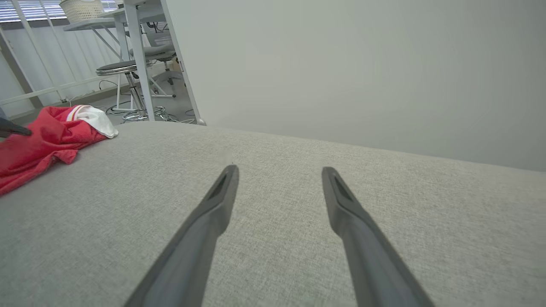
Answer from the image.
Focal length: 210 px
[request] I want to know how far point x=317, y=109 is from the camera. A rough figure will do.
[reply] 21 inches
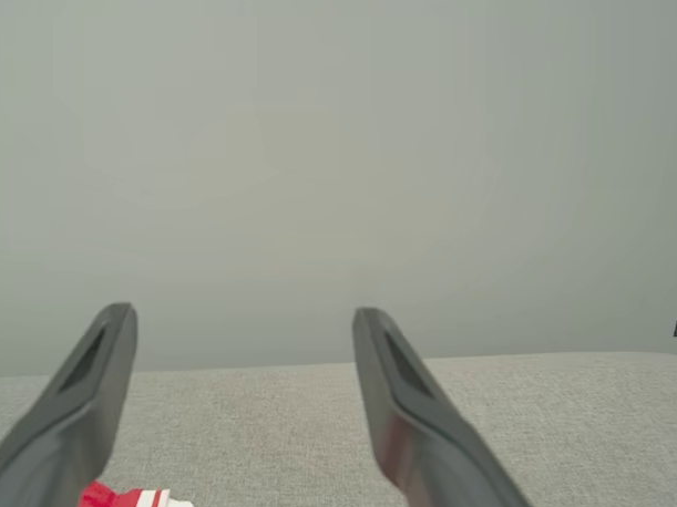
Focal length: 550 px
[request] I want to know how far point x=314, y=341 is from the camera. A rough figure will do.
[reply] 26 inches
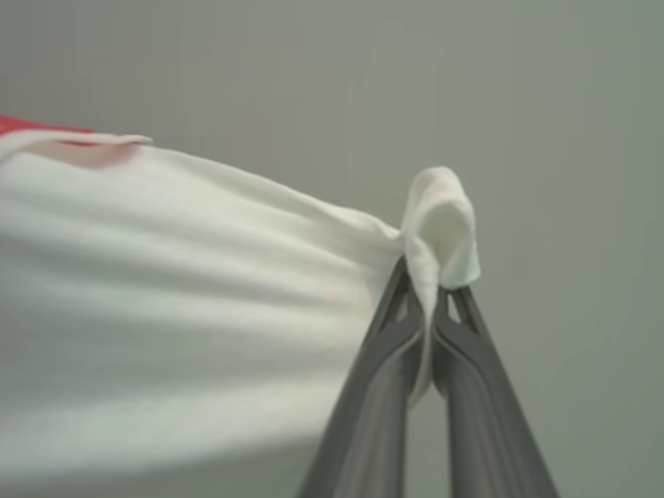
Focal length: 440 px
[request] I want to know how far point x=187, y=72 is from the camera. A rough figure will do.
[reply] 12 inches
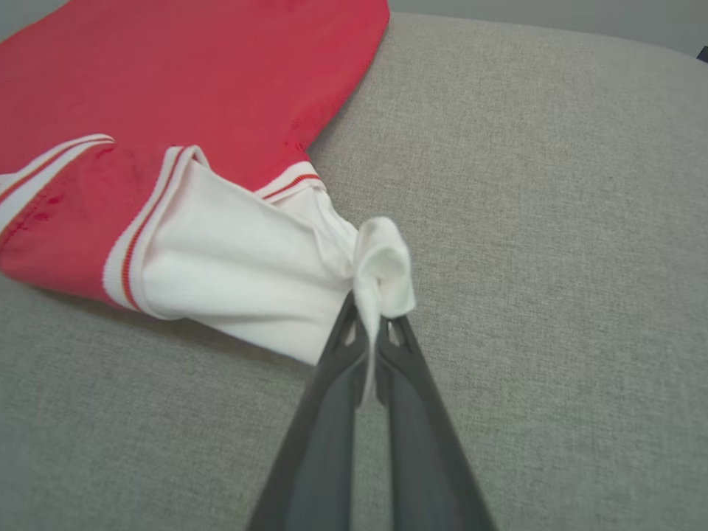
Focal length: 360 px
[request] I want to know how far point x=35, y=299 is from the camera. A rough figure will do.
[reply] 7 inches
